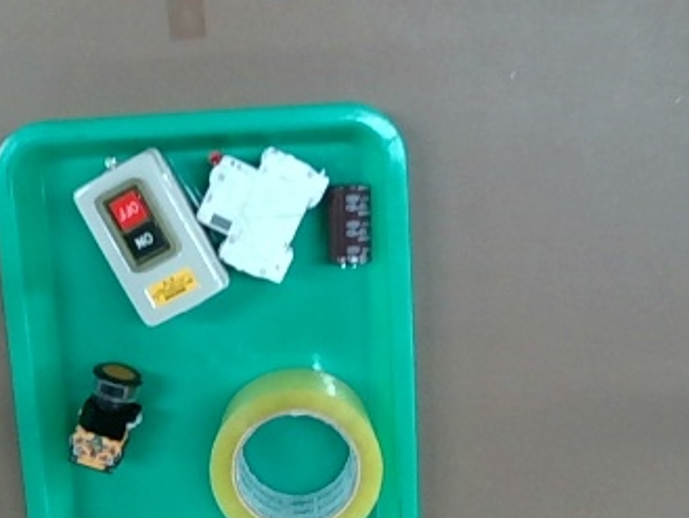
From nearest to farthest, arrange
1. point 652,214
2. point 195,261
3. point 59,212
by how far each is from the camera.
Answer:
point 195,261 < point 59,212 < point 652,214

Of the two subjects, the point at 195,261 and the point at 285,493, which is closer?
the point at 195,261

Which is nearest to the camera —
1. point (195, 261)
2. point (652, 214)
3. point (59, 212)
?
point (195, 261)

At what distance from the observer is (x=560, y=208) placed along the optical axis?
55.8 cm

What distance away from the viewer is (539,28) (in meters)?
0.541

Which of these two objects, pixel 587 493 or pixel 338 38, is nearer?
pixel 338 38

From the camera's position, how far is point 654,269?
22.43 inches

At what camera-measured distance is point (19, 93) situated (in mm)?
517

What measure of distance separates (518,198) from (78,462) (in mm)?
342

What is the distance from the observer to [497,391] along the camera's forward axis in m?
0.573

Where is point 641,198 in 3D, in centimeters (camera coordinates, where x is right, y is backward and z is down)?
(19.7, -56.2, -4.0)

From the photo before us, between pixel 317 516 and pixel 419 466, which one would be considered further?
pixel 419 466

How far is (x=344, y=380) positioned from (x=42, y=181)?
0.243 m

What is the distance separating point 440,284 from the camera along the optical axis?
55.9cm

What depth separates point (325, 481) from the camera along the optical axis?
1.866 ft

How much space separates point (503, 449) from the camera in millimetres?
579

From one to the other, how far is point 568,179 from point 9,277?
0.372 metres

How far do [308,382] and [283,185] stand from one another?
128 mm

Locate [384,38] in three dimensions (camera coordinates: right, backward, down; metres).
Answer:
(0.025, -0.533, -0.142)

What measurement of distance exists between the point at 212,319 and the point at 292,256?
0.078 m

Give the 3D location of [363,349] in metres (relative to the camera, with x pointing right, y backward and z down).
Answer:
(0.012, -0.557, 0.062)

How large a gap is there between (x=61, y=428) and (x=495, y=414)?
0.300m

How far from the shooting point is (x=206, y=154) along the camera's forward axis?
0.528m
